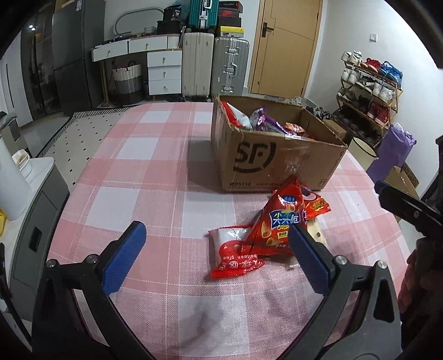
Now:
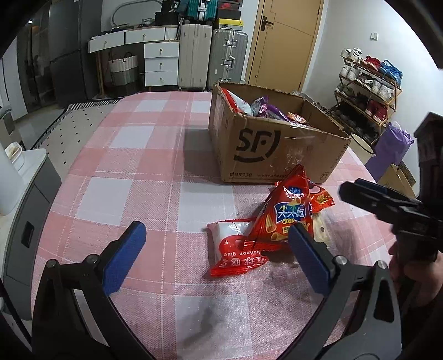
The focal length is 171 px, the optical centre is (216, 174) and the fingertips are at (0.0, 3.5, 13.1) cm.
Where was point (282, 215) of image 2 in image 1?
[276, 221]
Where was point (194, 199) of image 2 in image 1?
[197, 207]
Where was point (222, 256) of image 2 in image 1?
[222, 259]
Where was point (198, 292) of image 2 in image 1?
[199, 292]
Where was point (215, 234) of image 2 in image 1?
[216, 239]
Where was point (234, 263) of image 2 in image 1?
[232, 266]
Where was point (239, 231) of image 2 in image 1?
[237, 236]
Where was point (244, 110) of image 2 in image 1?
[242, 123]
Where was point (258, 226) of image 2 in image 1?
[254, 232]
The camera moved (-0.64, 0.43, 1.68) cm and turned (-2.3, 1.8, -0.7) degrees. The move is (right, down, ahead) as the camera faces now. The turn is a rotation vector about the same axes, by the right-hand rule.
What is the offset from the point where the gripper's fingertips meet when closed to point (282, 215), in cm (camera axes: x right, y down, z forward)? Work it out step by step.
Match in image 1: (276, 221)
Lens distortion: small
With the camera's turn undone = (276, 221) rotated by (2.3, -1.8, 0.7) degrees = (269, 214)
Parallax in x = 269 − 282 = -13 px
Pixels from centre = 269 − 216 = 53 px
Depth = (focal length × move right − pixels from centre × move ahead) / parallax = (171 × (-0.64) − 53 × 1.68) / (-13) = (-109.44 − 89.04) / (-13) = -198.48 / (-13) = 15.3 cm
Right of the camera ≈ 6.3 cm
Down from the camera ≈ 3.9 cm
Offset = (right, down, depth) − fingertips = (6.3, 3.9, 15.3) − (0.0, 3.5, 13.1) = (6.3, 0.4, 2.2) cm
Would the fingertips close on that exact spot? no
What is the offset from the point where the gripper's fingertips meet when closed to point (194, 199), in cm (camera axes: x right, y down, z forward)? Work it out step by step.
Match in image 1: (197, 207)
Lens distortion: small
With the camera's turn undone = (197, 207) rotated by (2.3, -1.8, 0.7) degrees = (191, 200)
Parallax in x = 191 − 194 = -3 px, too small to triangulate
Estimated depth ≈ 22.4 cm
Right of the camera = (x − centre x) × depth / focal length = (194 − 216) × 22.4 / 171 = -2.9 cm
Down from the camera = (y − centre y) × depth / focal length = (199 − 174) × 22.4 / 171 = 3.3 cm
Offset = (right, down, depth) − fingertips = (-2.9, 3.3, 22.4) − (0.0, 3.5, 13.1) = (-2.9, -0.2, 9.3) cm
Would the fingertips close on that exact spot? no
